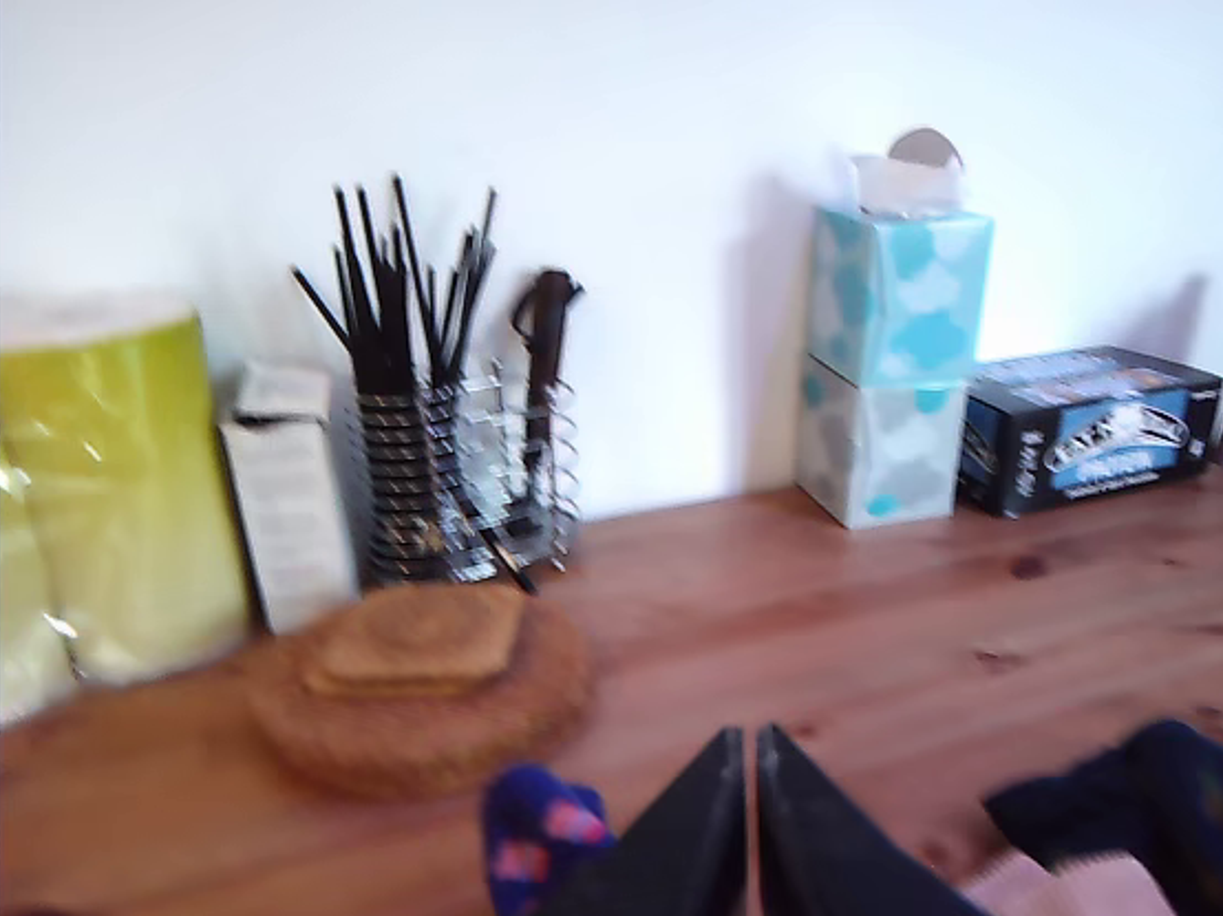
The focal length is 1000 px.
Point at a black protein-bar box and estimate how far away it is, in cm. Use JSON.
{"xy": [1071, 424], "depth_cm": 82.3}
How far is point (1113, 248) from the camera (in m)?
0.944
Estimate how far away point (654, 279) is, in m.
0.765
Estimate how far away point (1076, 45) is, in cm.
83.2
